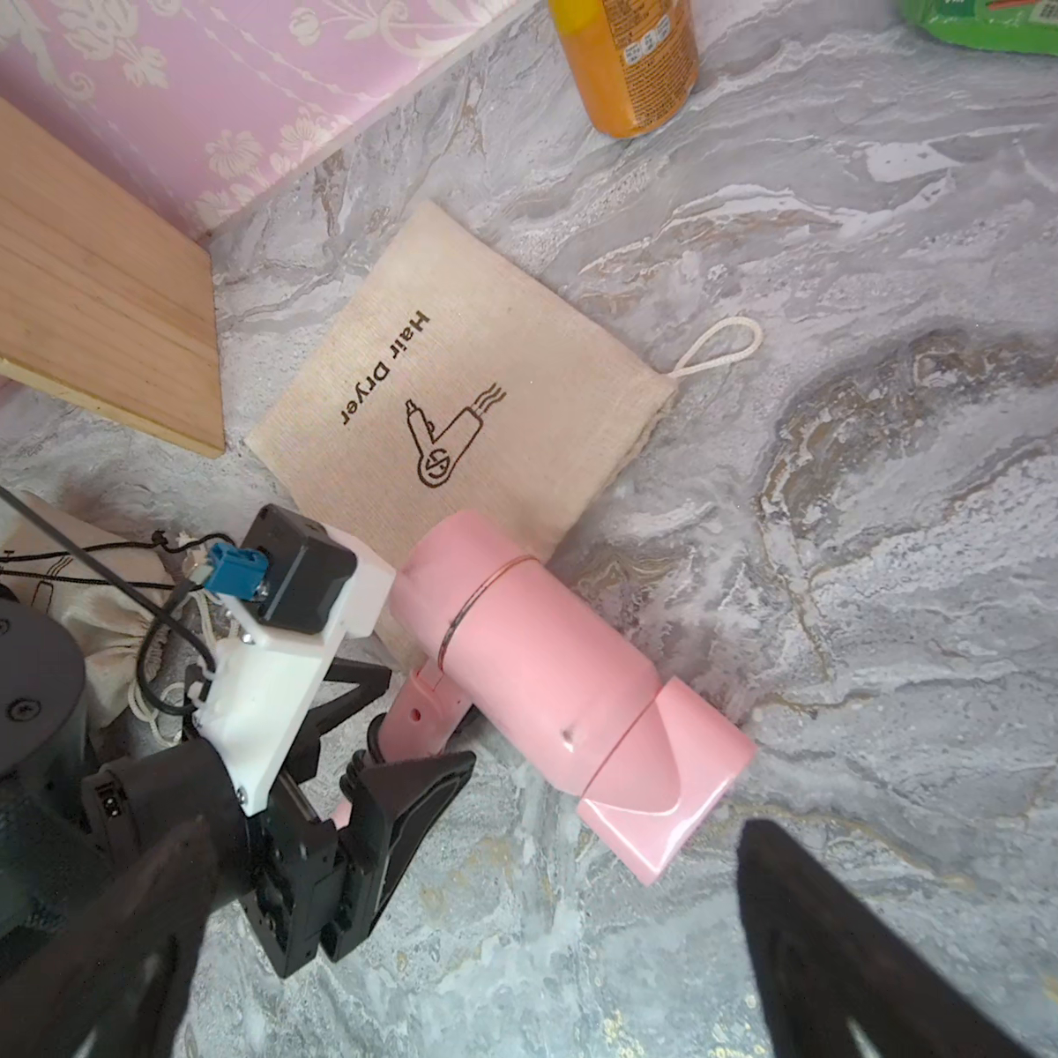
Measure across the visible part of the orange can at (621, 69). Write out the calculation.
Physical span: about 6.8 cm
Opposite edges: (571, 69), (696, 69)
Apparent span = 696 - 571 = 125 px
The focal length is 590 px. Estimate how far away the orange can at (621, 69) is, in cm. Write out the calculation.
Depth = focal length * physical span / apparent span = 590 * 6.8 / 125 = 32.1 cm
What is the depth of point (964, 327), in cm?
25.5
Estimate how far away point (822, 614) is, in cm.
25.7
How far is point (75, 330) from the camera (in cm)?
38.9
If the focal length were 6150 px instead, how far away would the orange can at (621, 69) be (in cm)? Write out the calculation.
Depth = focal length * physical span / apparent span = 6150 * 6.8 / 125 = 334.6 cm
